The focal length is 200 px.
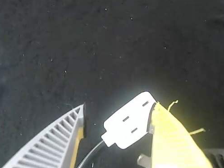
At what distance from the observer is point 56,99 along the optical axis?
19.1 centimetres

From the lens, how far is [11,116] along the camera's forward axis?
18.2cm

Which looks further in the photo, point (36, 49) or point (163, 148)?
point (36, 49)

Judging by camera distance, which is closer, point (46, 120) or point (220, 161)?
point (220, 161)

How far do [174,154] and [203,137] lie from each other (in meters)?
0.14

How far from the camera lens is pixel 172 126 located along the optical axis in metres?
0.10

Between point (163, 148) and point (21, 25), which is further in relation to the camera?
point (21, 25)

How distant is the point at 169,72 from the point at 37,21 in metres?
0.14

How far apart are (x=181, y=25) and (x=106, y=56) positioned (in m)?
0.09

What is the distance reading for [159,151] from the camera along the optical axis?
0.289ft

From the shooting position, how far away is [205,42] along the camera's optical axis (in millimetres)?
229

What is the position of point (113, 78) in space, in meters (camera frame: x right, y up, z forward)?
(0.001, 0.006, 0.204)

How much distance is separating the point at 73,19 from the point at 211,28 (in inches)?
6.05

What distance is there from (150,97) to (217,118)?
78 millimetres

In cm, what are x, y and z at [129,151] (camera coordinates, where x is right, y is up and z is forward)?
(1.7, -6.2, 19.0)

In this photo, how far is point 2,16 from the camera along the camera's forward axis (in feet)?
0.67

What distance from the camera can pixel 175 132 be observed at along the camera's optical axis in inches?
3.85

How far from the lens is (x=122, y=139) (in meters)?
0.18

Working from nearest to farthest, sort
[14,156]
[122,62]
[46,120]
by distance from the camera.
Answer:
1. [14,156]
2. [46,120]
3. [122,62]

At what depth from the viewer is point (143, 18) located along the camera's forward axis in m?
0.22

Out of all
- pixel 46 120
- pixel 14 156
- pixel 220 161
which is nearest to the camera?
pixel 14 156

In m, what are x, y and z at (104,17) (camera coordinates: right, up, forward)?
(-0.008, 0.070, 0.217)
